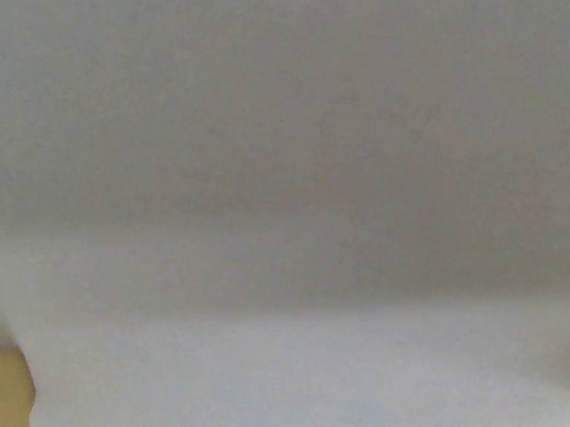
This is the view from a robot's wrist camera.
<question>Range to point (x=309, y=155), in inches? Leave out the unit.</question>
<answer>2.9</answer>
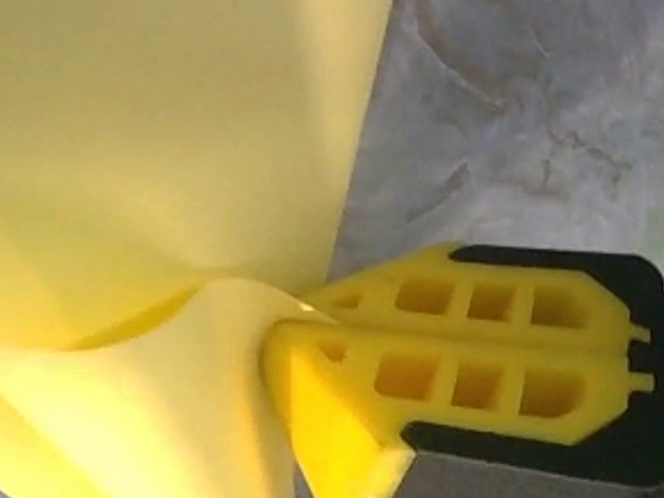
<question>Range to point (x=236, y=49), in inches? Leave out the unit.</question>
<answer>5.6</answer>
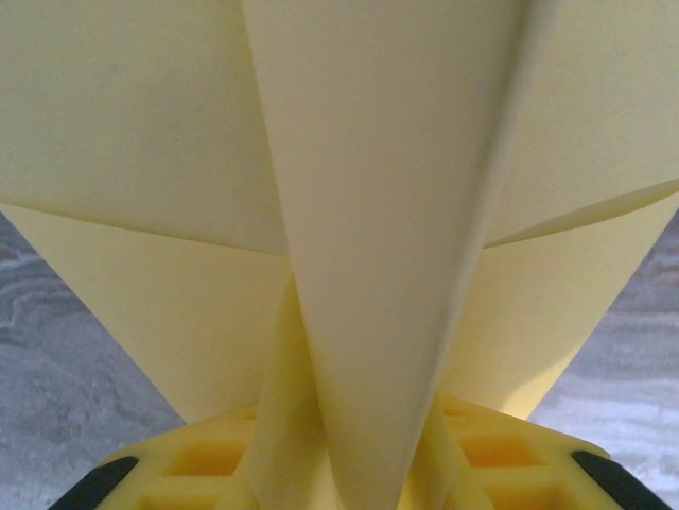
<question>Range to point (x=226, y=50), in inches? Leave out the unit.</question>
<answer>2.7</answer>
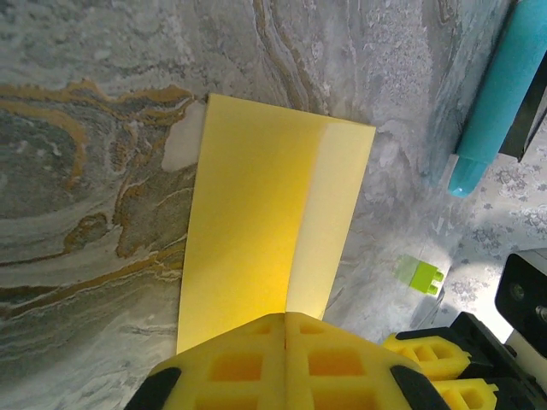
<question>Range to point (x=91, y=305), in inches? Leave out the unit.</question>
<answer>3.1</answer>
